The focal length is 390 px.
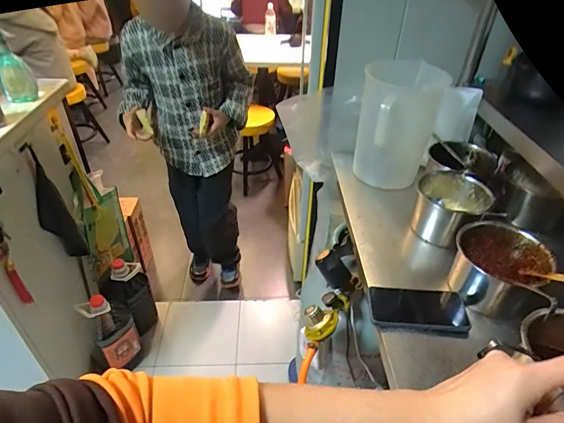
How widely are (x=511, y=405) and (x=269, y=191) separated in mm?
2174

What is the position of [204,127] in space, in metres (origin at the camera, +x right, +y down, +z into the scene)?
(-0.257, -0.277, 1.275)

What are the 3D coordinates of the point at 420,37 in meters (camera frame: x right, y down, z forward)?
(0.372, -0.467, 1.035)

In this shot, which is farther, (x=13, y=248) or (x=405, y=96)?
(x=13, y=248)

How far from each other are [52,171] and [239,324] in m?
0.882

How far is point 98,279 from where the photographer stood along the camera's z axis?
1.338 metres

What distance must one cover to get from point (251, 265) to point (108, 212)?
757mm

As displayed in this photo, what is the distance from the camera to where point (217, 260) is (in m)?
1.719

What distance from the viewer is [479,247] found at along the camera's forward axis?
703 millimetres

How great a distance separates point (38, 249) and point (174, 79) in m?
0.630

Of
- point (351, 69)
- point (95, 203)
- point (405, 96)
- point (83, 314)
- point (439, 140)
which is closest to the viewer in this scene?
point (405, 96)

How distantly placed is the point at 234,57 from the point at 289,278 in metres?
1.008

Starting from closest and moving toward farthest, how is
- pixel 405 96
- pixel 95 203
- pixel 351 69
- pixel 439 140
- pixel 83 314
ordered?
pixel 405 96
pixel 439 140
pixel 351 69
pixel 83 314
pixel 95 203

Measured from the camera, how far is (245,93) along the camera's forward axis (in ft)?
4.355

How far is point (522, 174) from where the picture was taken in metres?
0.883

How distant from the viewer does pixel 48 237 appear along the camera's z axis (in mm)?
1124

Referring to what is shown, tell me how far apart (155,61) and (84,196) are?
1.628 ft

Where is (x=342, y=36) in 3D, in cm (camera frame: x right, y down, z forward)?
(15.7, -45.7, 100.5)

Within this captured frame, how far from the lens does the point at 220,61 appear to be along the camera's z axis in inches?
48.08

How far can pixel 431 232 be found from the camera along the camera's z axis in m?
0.822

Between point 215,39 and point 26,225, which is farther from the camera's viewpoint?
point 215,39

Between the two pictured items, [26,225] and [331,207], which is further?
[331,207]

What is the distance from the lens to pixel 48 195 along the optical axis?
1105 mm
